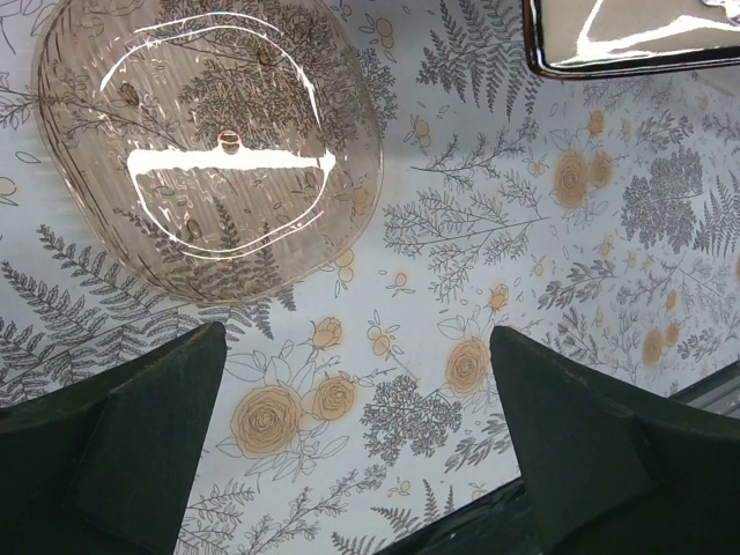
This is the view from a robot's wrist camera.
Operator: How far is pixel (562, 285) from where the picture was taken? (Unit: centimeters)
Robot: 36.7cm or so.
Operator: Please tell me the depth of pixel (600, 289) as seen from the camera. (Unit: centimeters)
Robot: Somewhere near 39.7cm.
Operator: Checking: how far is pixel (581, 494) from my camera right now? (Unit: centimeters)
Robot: 8.9cm, roughly.
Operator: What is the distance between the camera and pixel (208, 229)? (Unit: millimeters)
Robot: Around 218mm.
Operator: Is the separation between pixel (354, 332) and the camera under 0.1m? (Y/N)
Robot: N
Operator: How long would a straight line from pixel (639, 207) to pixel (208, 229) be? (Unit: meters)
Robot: Around 0.387m.
